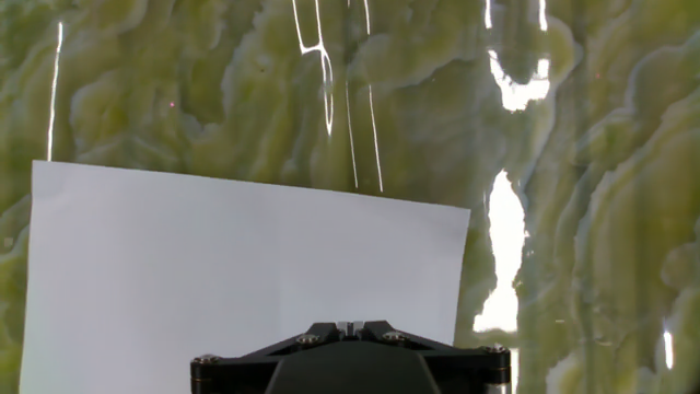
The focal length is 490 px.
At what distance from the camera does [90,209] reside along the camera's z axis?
1.138 ft

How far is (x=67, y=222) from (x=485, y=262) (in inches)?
11.57

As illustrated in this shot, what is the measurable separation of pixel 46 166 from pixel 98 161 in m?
0.037

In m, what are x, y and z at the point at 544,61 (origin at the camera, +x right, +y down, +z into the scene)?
(0.132, -0.099, 0.344)

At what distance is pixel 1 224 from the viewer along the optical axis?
351mm

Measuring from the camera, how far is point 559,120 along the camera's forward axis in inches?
13.63

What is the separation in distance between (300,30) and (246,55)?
1.61 inches

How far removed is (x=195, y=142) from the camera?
13.65 inches

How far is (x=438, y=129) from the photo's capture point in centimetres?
34.2

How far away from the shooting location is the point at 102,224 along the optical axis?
347 millimetres

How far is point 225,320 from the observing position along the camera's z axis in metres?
0.348

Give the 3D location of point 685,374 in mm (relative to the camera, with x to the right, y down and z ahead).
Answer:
(234, 121, 348)

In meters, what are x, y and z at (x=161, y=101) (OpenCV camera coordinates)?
(-0.135, -0.072, 0.346)

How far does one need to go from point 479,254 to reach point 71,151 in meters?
0.294

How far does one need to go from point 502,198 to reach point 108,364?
0.988ft

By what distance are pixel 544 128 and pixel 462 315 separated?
14.3 cm

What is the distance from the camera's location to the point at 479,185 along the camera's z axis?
345 millimetres

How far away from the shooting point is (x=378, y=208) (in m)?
0.343
